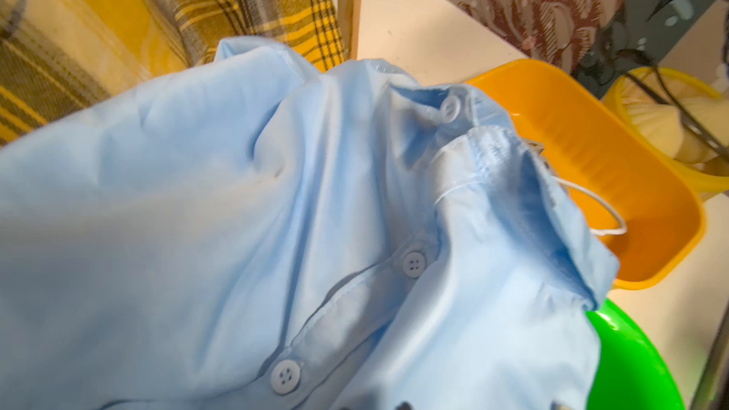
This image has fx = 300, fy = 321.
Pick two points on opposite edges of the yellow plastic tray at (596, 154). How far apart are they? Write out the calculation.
Physical size ≈ 24.5 cm
Opposite edges: (525, 59), (674, 266)
Size in the image = √((674 - 525)² + (266 - 59)²) = 255 px
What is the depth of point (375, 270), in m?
0.150
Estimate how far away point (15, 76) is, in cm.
12.5
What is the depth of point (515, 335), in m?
0.136
